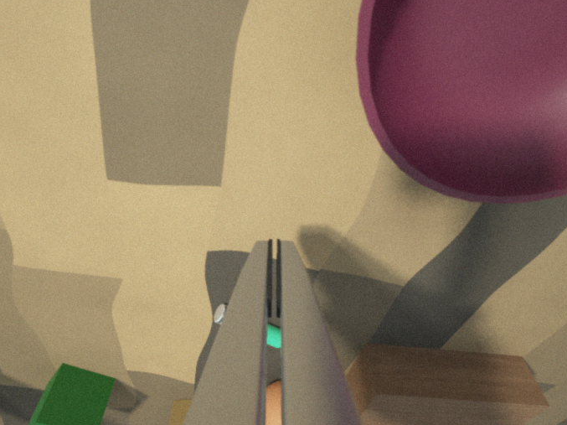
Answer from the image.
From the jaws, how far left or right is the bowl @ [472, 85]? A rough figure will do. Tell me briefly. 68 millimetres to the right, approximately.
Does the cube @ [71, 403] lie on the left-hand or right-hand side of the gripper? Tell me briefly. Left!
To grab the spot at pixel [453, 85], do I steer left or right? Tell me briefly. Hmm, right.
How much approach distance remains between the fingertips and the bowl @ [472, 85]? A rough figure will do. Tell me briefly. That'd be 31 millimetres.
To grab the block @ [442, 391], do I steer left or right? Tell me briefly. It's right for the block @ [442, 391].
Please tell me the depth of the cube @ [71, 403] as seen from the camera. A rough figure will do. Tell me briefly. The camera is 236 millimetres from the cube @ [71, 403].
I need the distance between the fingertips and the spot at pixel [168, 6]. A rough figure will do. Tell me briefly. Around 86 millimetres to the spot at pixel [168, 6].
